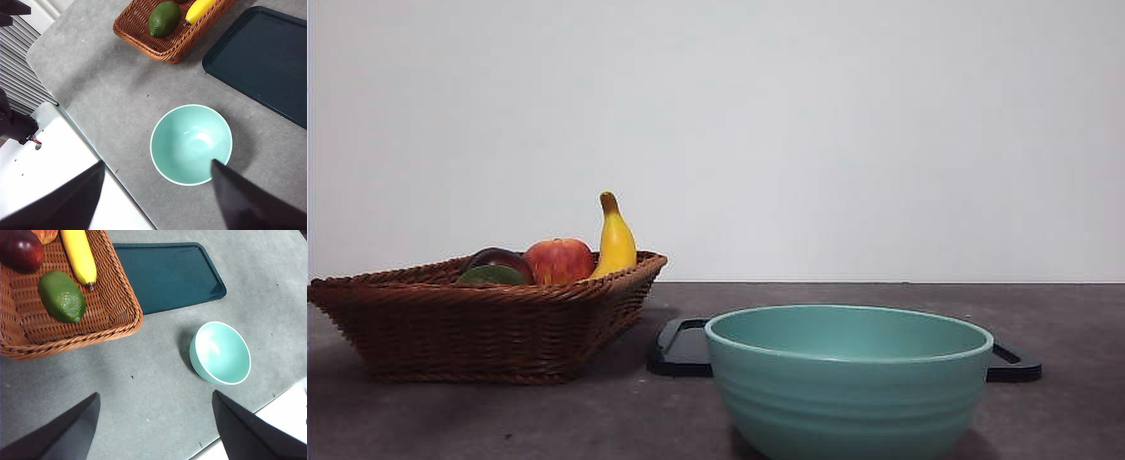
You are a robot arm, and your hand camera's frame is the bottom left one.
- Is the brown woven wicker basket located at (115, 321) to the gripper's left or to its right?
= left
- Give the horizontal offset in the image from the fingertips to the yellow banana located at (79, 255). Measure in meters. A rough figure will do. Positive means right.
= -0.13
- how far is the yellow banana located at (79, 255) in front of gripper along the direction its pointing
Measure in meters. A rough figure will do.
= 0.28
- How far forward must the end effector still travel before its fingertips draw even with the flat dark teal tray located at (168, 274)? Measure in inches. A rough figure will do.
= 16
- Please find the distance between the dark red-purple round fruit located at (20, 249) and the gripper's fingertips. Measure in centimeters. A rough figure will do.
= 31
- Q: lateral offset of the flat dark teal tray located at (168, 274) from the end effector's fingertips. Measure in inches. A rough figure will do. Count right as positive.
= +1
